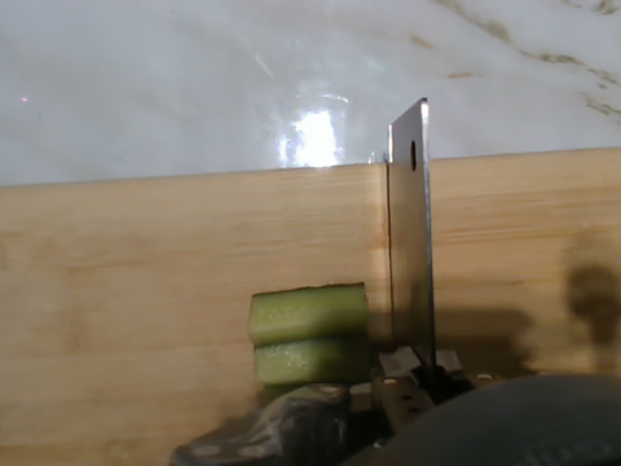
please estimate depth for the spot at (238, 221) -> The camera's distance to the spot at (238, 221) comes out to 26.5 cm.
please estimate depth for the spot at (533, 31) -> The camera's distance to the spot at (533, 31) comes out to 28.1 cm.
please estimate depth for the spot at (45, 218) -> The camera's distance to the spot at (45, 218) comes out to 26.6 cm.
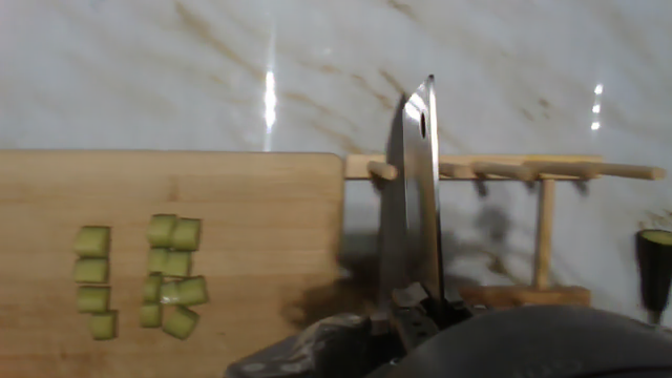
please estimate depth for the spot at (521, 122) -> The camera's distance to the spot at (521, 122) comes out to 40.6 cm.
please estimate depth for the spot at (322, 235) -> The camera's distance to the spot at (322, 235) comes out to 38.0 cm.
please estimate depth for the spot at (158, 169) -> The camera's distance to the spot at (158, 169) comes out to 36.5 cm.
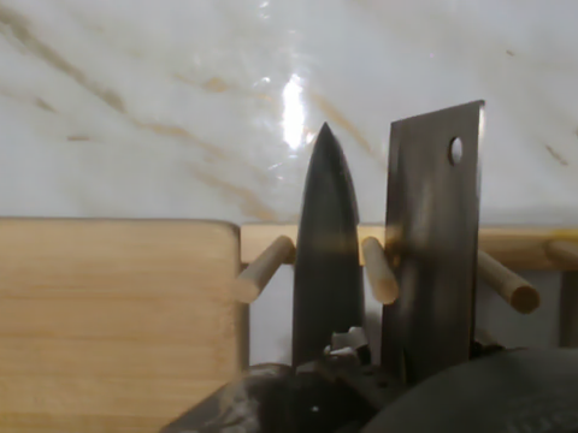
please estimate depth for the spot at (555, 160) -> The camera's distance to the spot at (555, 160) comes out to 26.5 cm.
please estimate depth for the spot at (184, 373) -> The camera's distance to the spot at (184, 373) comes out to 27.1 cm.
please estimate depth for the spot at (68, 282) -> The camera's distance to the spot at (68, 282) comes out to 27.3 cm.
